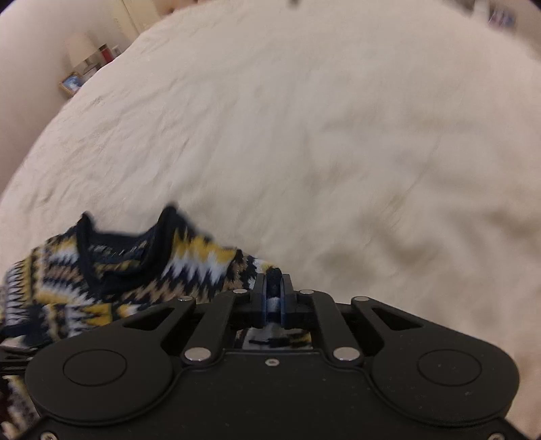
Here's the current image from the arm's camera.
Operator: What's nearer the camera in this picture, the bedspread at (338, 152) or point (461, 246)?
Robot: Point (461, 246)
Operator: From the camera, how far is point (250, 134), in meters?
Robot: 0.284 m
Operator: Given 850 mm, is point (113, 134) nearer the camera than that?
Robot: Yes
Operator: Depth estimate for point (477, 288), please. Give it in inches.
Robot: 5.3 in
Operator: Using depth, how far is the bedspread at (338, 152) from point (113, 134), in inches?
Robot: 15.9 in
